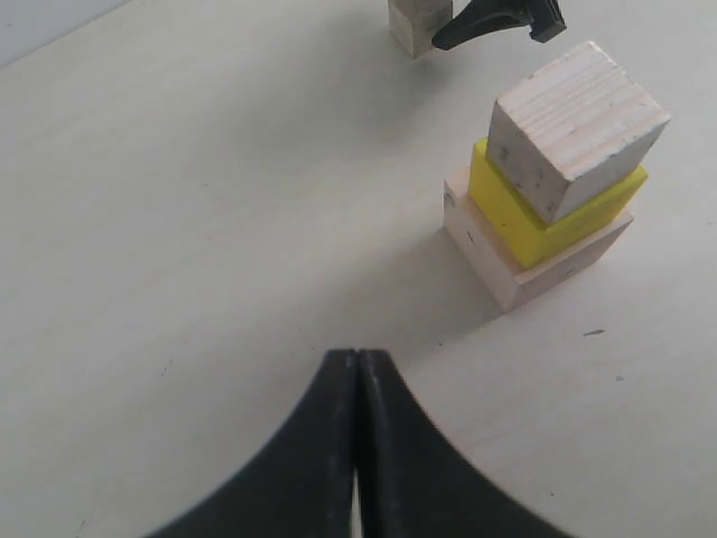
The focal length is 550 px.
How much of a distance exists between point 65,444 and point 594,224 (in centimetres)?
38.9

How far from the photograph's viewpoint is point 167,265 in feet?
1.461

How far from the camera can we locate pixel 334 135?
46.6cm

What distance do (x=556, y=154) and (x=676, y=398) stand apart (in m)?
0.228

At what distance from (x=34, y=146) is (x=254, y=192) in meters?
0.220

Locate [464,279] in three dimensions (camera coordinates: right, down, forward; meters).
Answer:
(0.080, 0.026, 0.406)

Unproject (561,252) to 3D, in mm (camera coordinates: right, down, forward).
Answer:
(118, 5, 318)

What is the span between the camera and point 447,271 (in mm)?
410

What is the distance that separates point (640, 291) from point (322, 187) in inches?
9.71

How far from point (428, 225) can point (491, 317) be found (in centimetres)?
8.4

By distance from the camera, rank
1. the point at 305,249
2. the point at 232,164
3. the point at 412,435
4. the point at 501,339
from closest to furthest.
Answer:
the point at 412,435
the point at 501,339
the point at 305,249
the point at 232,164

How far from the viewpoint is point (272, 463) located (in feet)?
0.242

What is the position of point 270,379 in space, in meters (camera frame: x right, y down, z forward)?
(-0.062, 0.098, 0.401)

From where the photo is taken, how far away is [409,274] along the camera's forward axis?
0.413 metres

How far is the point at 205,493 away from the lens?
38.0cm

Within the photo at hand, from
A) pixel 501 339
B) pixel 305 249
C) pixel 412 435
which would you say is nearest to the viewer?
pixel 412 435

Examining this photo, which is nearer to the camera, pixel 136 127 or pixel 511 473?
pixel 511 473

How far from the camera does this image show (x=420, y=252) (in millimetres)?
418

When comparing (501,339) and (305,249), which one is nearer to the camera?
(501,339)

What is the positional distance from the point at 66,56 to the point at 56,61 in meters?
0.011

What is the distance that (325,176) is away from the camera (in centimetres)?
45.4

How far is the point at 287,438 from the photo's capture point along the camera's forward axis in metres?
0.081
